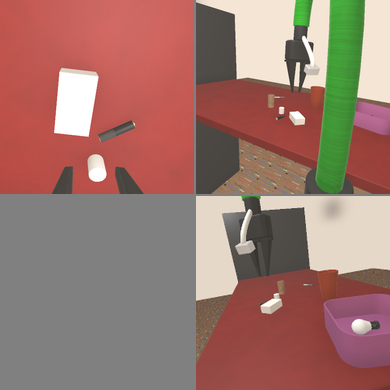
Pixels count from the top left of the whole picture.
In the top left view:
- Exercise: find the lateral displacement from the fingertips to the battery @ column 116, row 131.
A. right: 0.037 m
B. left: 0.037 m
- A
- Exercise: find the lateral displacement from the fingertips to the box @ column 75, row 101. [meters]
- Left: 0.012 m.
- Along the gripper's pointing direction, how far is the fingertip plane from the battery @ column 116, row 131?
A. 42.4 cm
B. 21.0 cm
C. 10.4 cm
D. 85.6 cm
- C
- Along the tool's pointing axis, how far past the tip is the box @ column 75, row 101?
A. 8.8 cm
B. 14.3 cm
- A
